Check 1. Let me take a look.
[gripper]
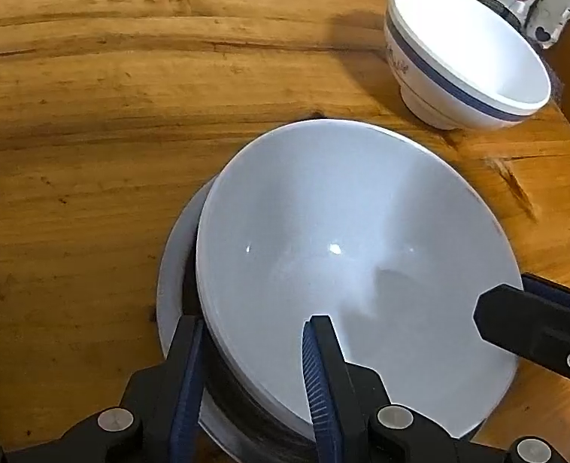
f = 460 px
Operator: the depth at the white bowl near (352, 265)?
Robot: It's roughly 176mm from the lens.
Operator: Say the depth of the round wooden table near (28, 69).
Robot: That's 209mm.
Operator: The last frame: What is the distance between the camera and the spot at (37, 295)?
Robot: Maybe 159mm.
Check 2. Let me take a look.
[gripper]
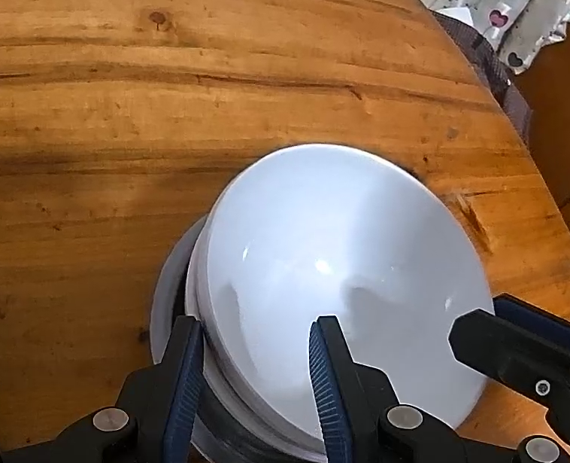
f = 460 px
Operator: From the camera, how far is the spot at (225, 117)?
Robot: I'd say 267mm.
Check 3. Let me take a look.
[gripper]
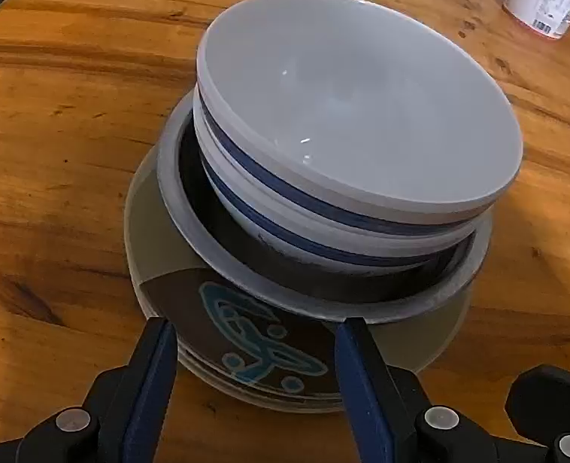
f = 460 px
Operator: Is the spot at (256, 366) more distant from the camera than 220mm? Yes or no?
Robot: no
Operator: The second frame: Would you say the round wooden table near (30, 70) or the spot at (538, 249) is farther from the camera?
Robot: The spot at (538, 249) sits farther back.
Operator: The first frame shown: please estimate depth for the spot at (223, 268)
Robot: Approximately 131mm.
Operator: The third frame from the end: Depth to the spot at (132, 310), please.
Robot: The camera is 169mm from the spot at (132, 310).
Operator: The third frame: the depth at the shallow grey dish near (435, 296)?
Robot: Close to 142mm.
